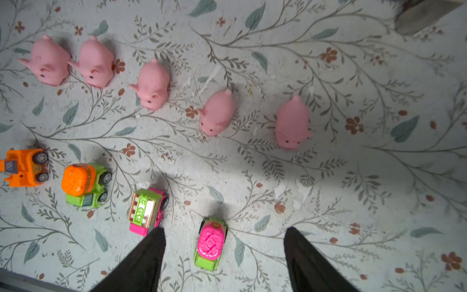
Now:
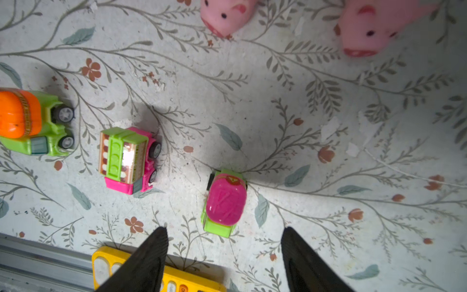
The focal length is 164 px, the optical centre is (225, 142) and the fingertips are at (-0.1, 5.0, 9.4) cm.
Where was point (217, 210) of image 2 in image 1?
[204, 247]
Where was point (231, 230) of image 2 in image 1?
[215, 265]
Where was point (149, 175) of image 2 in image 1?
[158, 222]
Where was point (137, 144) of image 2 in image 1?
[156, 200]
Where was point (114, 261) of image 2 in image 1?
out of view
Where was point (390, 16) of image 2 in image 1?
[294, 135]
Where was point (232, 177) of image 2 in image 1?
[216, 223]
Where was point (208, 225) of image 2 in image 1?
[197, 260]
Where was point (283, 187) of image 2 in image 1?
[253, 232]
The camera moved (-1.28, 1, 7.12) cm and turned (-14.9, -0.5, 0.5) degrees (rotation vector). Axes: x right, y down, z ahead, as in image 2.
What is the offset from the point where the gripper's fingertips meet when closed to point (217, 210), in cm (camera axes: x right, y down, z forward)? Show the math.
Match in image 1: (204, 247)
Lens distortion: small, but non-square pixels can throw off triangulation
Depth ≈ 10.6 cm
Right of the camera ≈ -0.5 cm
Down from the camera ≈ 4.1 cm
Offset = (right, down, depth) - fingertips = (-0.5, 4.1, 10.6) - (-0.1, 5.0, 9.4) = (-0.4, -0.9, 1.2) cm
Between the fingers? maybe
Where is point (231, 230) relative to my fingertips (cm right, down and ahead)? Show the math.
Match in image 1: (215, 265)
Lens distortion: small, but non-square pixels can throw off triangulation
Depth ≈ 11.9 cm
Right of the camera ≈ 0.5 cm
Down from the camera ≈ 6.0 cm
Offset = (right, down, depth) - fingertips = (0.5, 6.0, 11.9) - (-0.1, 5.0, 9.4) = (0.6, 1.0, 2.5) cm
Between the fingers? no
